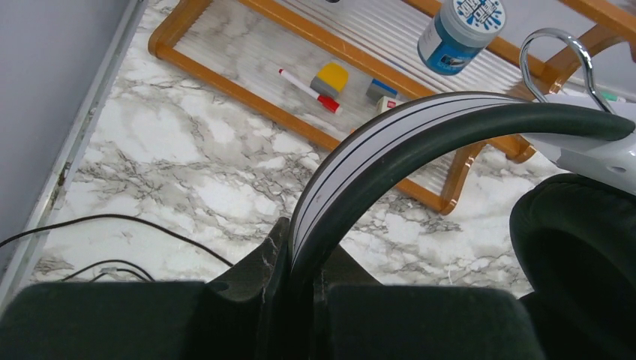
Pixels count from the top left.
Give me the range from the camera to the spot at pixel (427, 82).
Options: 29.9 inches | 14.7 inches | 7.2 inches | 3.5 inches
14.7 inches
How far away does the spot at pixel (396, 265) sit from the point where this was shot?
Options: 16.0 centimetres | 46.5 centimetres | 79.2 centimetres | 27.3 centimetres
46.5 centimetres
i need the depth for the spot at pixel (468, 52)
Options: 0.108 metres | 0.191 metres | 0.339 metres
0.339 metres
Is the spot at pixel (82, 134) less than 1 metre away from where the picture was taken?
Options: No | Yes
Yes
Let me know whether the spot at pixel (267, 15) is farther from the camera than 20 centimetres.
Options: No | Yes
Yes
